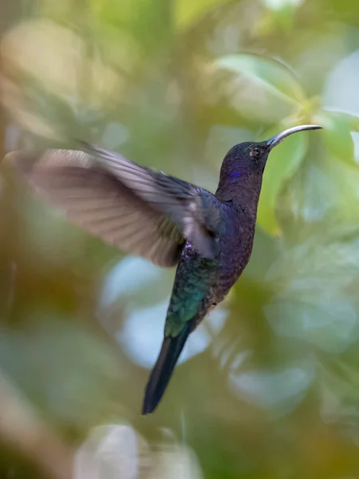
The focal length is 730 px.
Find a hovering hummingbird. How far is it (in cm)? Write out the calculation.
Position in the image: (162, 225)
Edges: (9, 153), (238, 275)
Size in pixels = √((238 − 9)² + (275 − 153)²) = 259 px
Physical size ≈ 10.8 cm
Depth = focal length × physical size / size in pixels = 730 × 10.8 / 259 = 30.4 cm
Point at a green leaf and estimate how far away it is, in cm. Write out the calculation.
Position in the image: (278, 176)
Edges: (262, 228), (296, 133)
Size in pixels = √((296 − 262)² + (228 − 133)²) = 101 px
Physical size ≈ 4.5 cm
Depth = focal length × physical size / size in pixels = 730 × 4.5 / 101 = 32.5 cm
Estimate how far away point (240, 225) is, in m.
0.304
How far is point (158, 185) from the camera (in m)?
0.265
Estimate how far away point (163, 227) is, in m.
0.317
